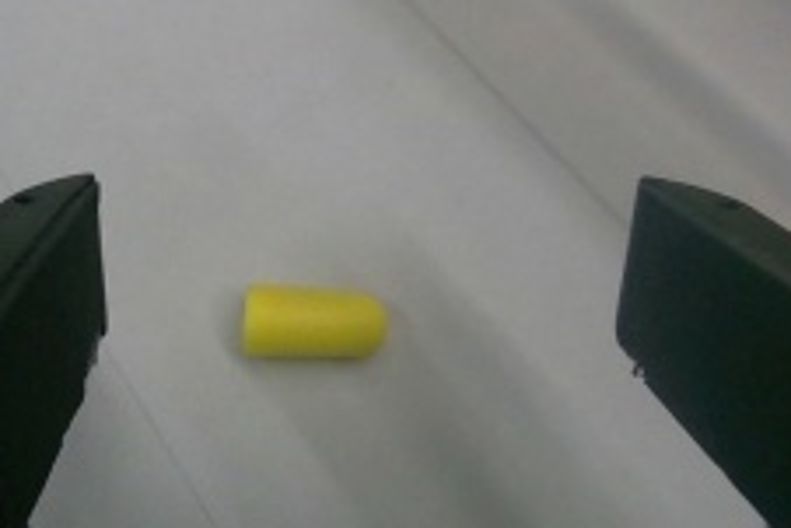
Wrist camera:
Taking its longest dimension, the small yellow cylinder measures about 1.0 in.
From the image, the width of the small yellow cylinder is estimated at 0.5 in.
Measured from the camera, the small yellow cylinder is 5.1 in away.
